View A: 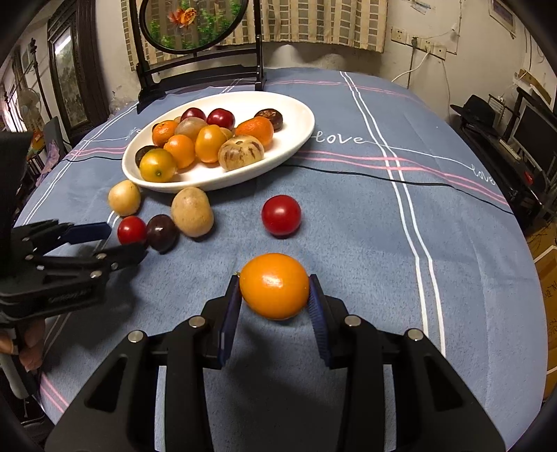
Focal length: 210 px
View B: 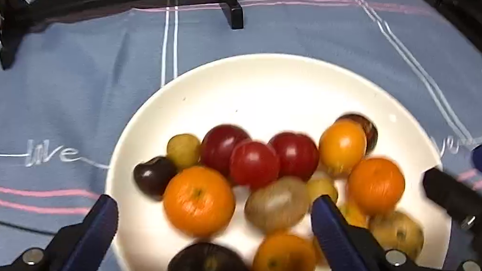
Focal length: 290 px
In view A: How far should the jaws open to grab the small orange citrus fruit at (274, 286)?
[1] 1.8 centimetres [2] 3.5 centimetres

2

